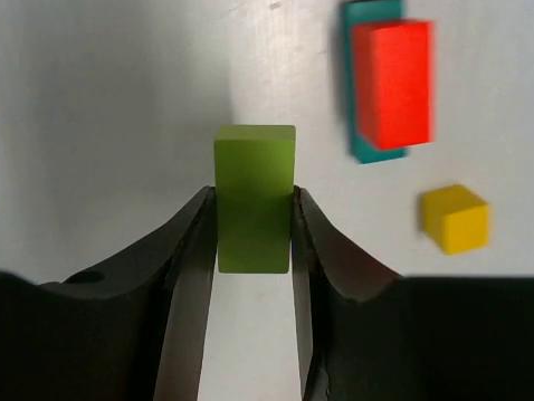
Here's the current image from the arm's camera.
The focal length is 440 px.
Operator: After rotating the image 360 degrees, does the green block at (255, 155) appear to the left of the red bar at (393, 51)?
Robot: Yes.
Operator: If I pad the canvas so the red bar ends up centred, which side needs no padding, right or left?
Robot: Left.
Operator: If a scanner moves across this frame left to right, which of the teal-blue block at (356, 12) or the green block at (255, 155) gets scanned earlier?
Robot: The green block.
